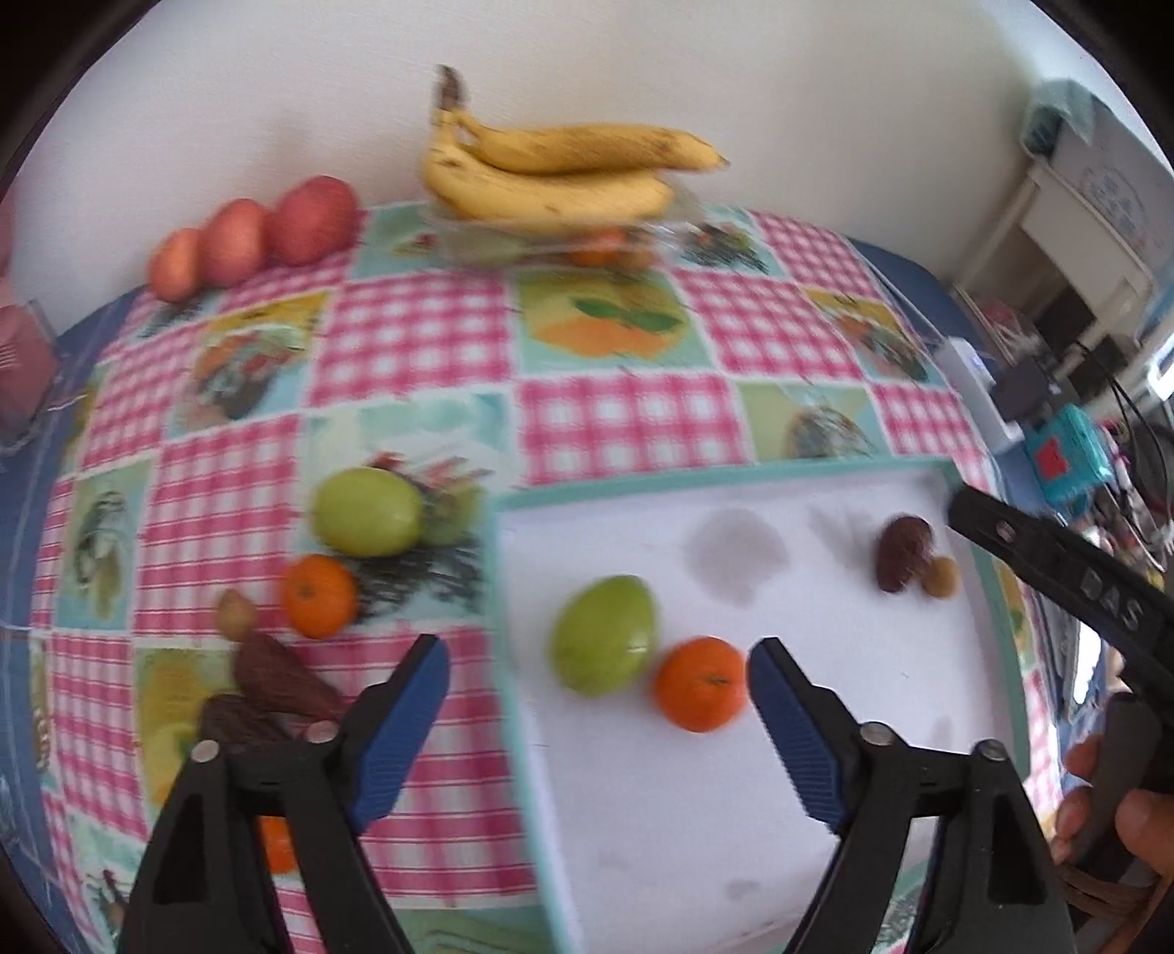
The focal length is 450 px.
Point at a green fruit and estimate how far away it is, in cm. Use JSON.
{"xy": [605, 634], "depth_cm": 15.6}
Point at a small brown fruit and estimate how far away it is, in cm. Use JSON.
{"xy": [939, 581], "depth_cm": 20.5}
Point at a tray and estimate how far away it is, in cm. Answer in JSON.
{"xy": [670, 839], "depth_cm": 15.4}
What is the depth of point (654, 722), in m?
0.176
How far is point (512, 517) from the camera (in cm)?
19.2
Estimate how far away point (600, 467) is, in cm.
22.4
